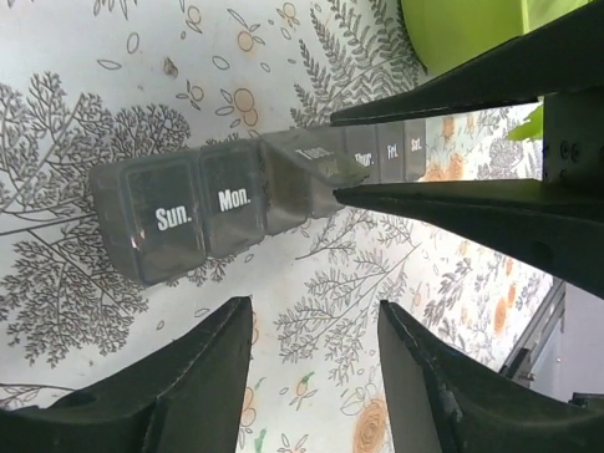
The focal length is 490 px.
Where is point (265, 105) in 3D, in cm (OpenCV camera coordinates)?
(-1.6, -5.3, 22.0)

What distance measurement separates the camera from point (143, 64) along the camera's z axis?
0.172m

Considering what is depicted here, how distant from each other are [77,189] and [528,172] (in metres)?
0.511

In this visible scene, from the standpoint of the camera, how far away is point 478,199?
0.466ft

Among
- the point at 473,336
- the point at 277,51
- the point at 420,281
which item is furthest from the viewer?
the point at 473,336

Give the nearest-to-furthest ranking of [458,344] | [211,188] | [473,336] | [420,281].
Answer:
[211,188] < [420,281] < [458,344] < [473,336]

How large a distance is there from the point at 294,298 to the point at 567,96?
14.6cm

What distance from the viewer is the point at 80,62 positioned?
156mm

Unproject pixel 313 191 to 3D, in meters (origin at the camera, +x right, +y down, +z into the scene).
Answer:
(0.005, -0.015, 0.211)

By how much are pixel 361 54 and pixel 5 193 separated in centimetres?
19.8

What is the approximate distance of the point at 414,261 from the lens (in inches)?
13.45

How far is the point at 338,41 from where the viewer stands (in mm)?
257

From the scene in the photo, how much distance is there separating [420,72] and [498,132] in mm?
171

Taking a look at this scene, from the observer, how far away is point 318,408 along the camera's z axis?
26.4cm

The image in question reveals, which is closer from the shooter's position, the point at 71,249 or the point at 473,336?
the point at 71,249

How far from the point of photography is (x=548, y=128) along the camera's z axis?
177 mm

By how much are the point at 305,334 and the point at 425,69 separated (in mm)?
200

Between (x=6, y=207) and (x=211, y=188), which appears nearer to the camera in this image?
(x=6, y=207)

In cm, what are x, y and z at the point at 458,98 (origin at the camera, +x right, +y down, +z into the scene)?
(4.5, -3.6, 13.9)

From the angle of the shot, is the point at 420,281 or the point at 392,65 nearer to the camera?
the point at 392,65

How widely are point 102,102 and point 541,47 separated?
13.0cm

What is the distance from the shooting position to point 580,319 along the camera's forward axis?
73.8cm

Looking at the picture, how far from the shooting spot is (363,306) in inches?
11.51
